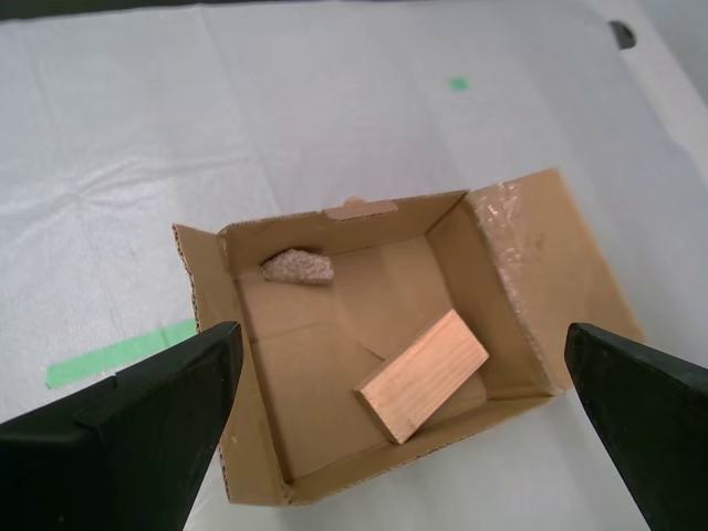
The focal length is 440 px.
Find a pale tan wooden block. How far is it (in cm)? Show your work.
Location: (412, 384)
Endpoints: (403, 352), (444, 401)
Span in the image = √((444 − 403)² + (401 − 352)²) = 64 px
Actual span ≈ 5.9 cm
Distance = focal length × actual span / span in the image = 440 × 5.9 / 64 = 40.6 cm
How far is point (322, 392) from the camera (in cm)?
40.5
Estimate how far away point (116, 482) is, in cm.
6.2
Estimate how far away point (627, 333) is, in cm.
33.1
